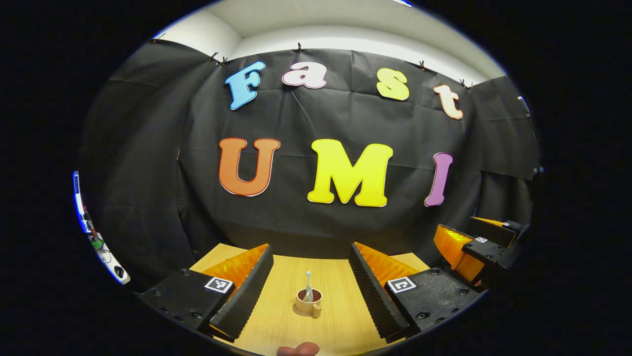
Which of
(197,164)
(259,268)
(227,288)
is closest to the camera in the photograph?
(227,288)

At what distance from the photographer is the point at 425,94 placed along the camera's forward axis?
0.568 meters

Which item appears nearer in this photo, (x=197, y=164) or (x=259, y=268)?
(x=259, y=268)

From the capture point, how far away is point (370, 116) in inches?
24.05

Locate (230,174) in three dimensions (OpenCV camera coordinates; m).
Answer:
(-0.370, -0.042, 0.617)

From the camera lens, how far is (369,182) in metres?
0.637

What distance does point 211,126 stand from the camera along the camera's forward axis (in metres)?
0.579

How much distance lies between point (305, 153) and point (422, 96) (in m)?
0.730

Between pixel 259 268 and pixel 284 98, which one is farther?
pixel 284 98

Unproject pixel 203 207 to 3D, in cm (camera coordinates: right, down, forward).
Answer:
(-53.2, 13.2, 60.5)

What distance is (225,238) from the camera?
0.652 metres

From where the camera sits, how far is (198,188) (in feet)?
1.911

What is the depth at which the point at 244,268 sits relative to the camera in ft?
0.303

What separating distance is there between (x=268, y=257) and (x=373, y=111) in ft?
2.366

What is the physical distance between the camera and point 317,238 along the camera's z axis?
662 millimetres

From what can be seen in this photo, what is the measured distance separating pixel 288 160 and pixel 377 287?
605 millimetres

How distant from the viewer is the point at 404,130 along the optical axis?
0.609 meters

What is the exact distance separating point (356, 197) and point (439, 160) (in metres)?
0.469

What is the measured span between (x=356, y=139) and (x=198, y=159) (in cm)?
70.6

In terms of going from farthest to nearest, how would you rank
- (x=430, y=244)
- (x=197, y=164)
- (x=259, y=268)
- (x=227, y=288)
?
1. (x=430, y=244)
2. (x=197, y=164)
3. (x=259, y=268)
4. (x=227, y=288)

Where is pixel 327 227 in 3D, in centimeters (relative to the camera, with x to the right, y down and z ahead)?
(5.1, 21.7, 65.7)

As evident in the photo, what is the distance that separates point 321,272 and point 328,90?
0.917m
